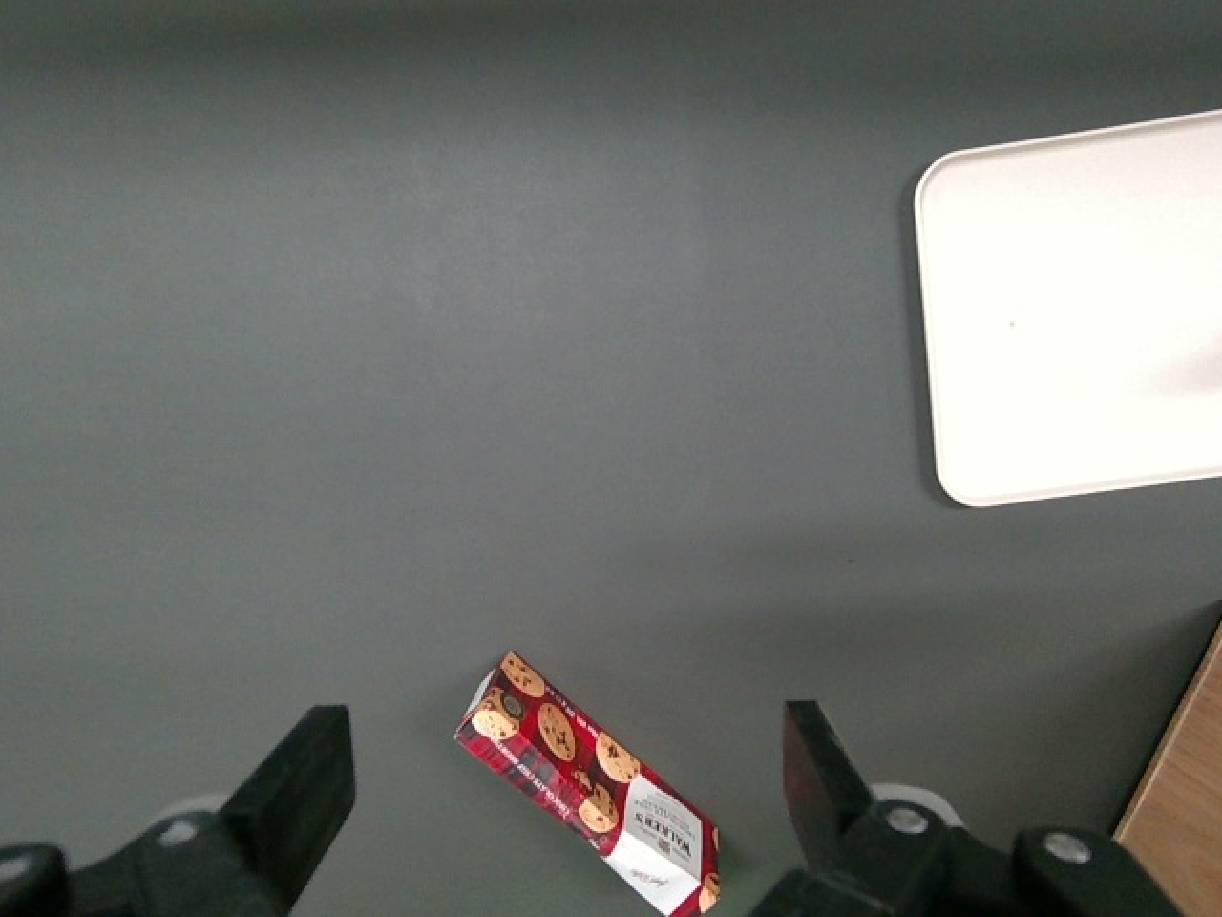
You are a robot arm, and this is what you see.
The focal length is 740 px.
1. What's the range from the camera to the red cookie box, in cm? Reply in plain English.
I'd estimate 54.8 cm.
